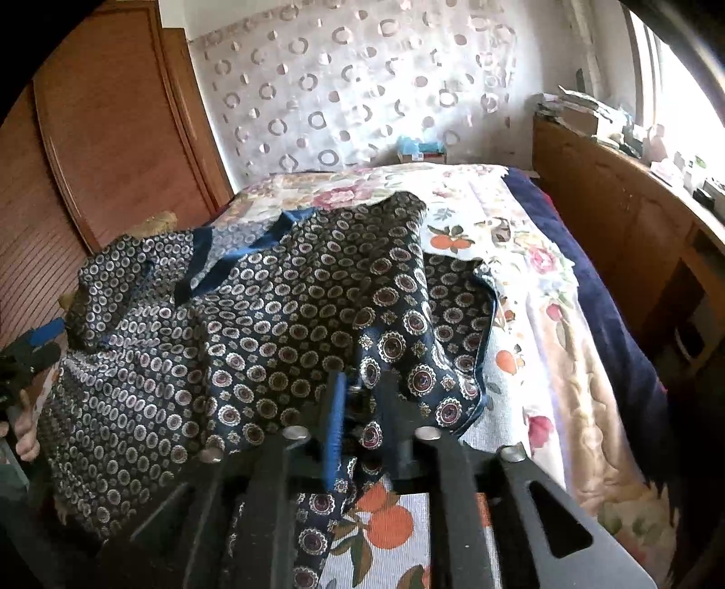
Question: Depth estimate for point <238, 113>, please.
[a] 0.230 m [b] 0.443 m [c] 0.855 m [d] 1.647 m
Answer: [d]

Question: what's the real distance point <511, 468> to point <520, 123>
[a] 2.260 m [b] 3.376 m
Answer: [a]

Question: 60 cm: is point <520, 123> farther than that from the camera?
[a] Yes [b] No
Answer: [a]

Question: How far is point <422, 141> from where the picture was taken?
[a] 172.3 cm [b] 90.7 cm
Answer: [a]

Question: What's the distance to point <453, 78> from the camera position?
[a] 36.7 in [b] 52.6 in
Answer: [b]

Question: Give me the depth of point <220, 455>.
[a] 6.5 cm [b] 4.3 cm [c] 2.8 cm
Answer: [a]

